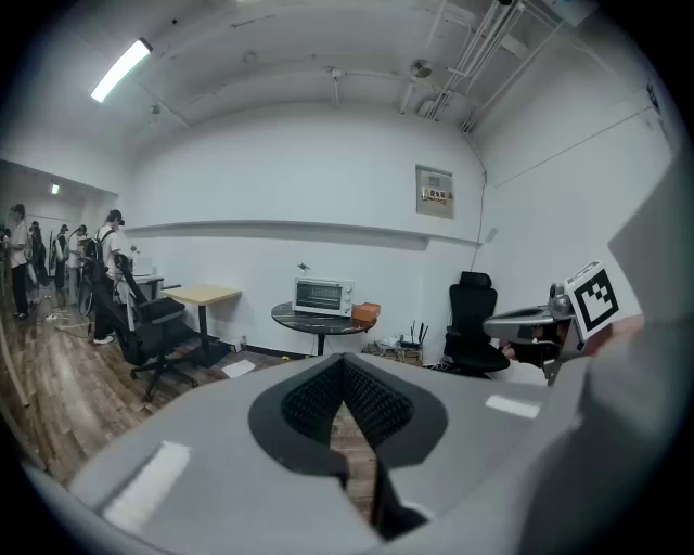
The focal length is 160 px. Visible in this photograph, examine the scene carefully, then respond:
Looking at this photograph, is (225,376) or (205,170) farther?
(205,170)

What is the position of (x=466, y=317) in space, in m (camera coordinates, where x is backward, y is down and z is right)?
(-1.448, 0.436, 1.282)

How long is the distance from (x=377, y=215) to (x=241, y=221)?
4.650 feet

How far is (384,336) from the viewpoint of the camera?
1.687m

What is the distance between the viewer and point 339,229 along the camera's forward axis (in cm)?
164.5

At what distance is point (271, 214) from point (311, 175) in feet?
1.829

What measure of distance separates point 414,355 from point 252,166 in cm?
259.6

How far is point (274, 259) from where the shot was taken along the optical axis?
1.644 metres

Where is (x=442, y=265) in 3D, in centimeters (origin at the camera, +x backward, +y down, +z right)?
(-157.9, -11.0, 104.9)

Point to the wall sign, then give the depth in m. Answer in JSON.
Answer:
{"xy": [436, 193], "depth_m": 1.530}

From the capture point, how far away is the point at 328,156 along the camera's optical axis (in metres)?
1.462

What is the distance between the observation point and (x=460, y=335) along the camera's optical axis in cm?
121.3

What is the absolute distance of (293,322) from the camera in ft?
3.134

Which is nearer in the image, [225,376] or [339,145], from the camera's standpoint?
[225,376]

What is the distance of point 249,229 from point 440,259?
82.16 inches

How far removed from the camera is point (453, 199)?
1.523m

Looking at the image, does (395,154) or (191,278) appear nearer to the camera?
(395,154)

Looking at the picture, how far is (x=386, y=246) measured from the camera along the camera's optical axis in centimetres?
165.8
